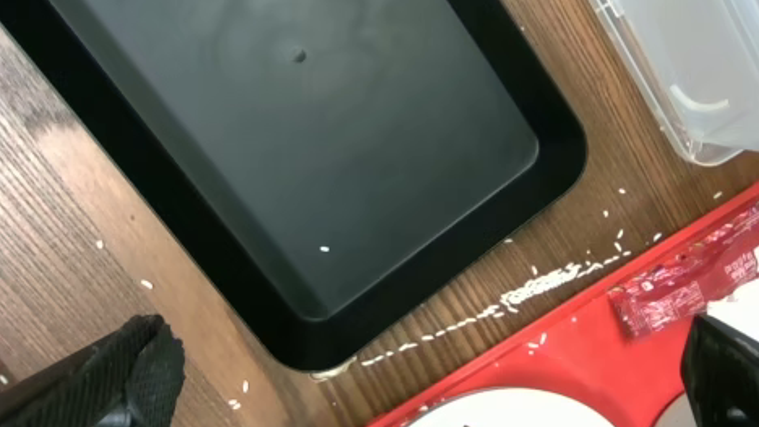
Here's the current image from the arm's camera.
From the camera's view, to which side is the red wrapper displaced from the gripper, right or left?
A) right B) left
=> A
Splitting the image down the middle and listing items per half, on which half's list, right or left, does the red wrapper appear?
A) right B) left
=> A
